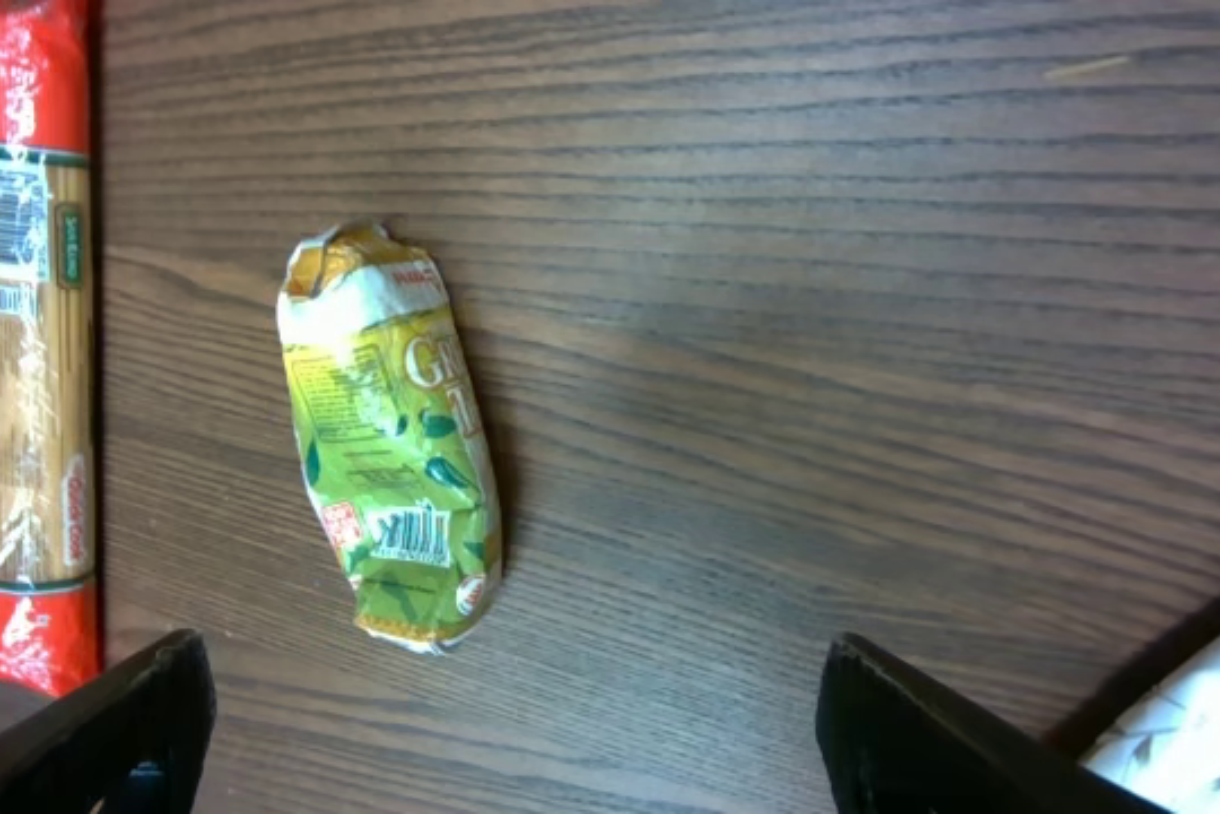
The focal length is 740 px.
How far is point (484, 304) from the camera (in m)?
0.254
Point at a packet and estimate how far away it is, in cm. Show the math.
Position in the image: (385, 405)
Edges: (337, 230), (442, 649)
Size in pixels = sqrt((442 - 337)^2 + (649 - 230)^2) = 432 px
Actual size ≈ 13.3 cm
Depth = focal length * actual size / size in pixels = 740 * 13.3 / 432 = 22.8 cm
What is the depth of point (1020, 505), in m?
0.215
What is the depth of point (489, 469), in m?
0.241
